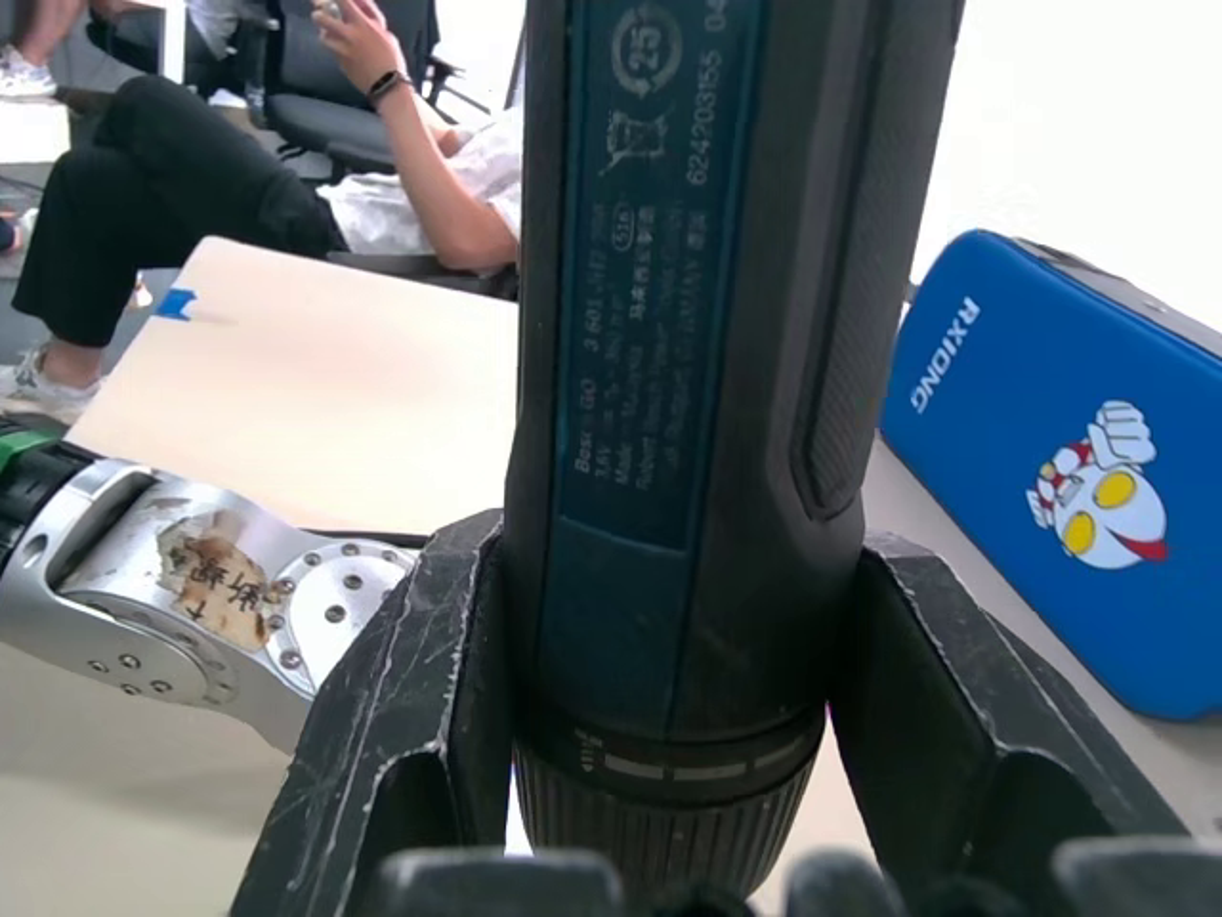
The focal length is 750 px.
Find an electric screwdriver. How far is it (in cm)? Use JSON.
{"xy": [718, 243], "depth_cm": 5.7}
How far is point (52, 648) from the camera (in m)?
0.199
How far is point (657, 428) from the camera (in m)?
0.062
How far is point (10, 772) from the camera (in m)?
0.237
